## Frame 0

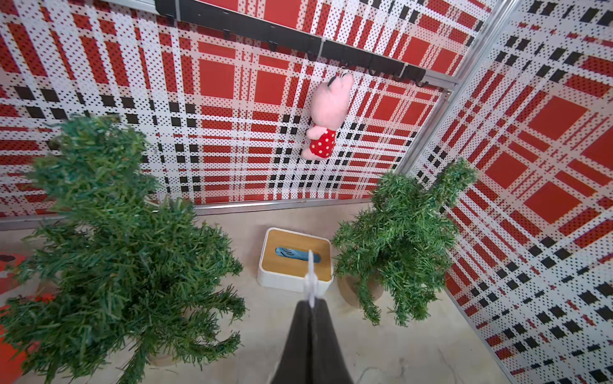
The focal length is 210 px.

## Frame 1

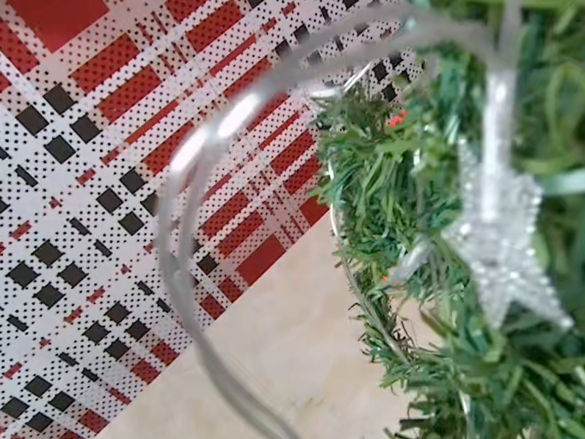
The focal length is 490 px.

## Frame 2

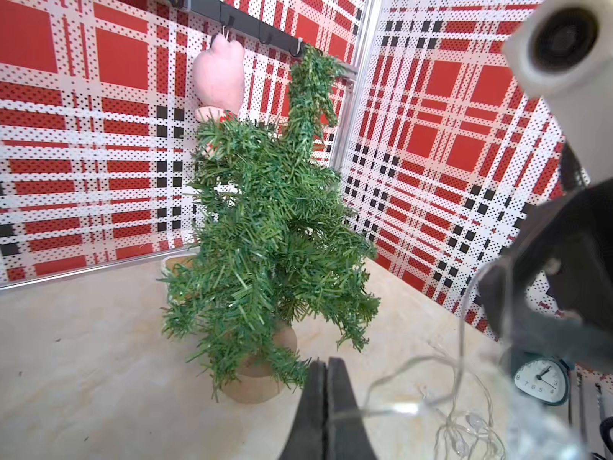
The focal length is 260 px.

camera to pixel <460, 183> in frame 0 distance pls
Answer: 13.4 inches
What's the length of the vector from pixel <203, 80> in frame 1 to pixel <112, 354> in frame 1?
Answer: 12.8 inches
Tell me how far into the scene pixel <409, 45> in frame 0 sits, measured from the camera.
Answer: 21.5 inches
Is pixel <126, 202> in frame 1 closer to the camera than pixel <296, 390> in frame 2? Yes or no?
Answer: No
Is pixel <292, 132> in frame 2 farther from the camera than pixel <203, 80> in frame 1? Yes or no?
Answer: No
